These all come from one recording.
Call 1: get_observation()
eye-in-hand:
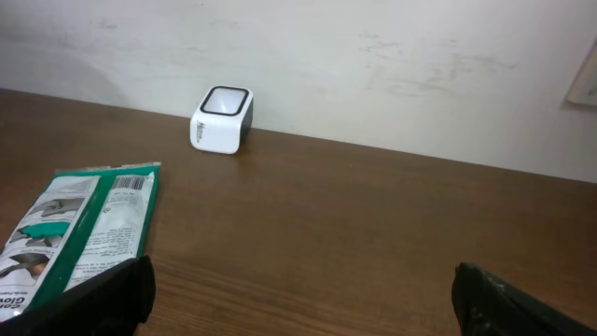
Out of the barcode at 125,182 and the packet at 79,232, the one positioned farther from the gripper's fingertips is the barcode.
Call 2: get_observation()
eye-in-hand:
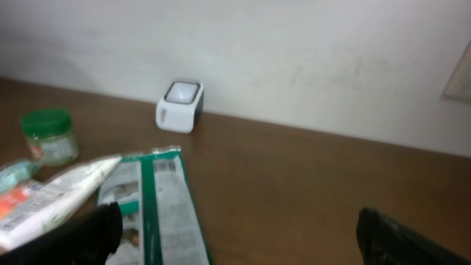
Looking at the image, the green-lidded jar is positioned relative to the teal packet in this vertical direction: up.
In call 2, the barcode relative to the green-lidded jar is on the right.
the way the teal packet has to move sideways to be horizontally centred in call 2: right.
